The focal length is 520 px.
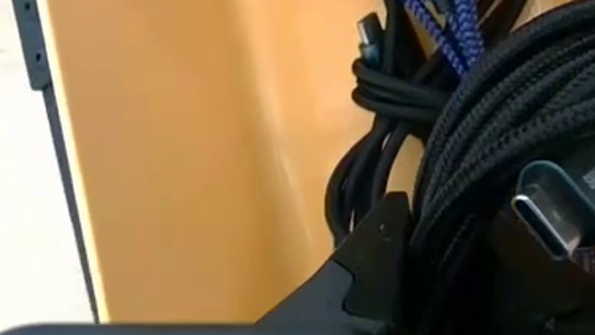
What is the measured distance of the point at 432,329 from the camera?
0.279 feet

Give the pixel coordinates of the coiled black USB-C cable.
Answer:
(584, 223)

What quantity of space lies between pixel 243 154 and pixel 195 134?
0.071 feet

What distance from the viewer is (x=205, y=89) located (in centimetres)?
18.3

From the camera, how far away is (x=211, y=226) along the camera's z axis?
17.4 centimetres

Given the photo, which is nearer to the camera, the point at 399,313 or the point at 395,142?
the point at 399,313

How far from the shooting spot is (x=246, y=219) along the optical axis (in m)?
0.187

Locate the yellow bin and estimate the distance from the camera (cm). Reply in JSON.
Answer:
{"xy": [170, 80], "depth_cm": 17.1}

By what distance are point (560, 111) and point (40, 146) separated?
0.238 m

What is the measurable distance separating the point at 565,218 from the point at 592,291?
0.017 meters

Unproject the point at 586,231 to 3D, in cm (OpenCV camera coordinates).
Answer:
(4.5, 1.0, 7.5)

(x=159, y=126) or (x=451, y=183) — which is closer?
(x=451, y=183)

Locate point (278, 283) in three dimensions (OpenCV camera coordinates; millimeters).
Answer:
(-6, 41, 191)

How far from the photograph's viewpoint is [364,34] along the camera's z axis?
160 millimetres

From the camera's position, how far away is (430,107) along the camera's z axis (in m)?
0.144

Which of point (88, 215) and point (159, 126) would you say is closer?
point (88, 215)

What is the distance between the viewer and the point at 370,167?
15.8 cm

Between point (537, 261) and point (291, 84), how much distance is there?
5.39 inches

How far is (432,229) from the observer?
8.3cm
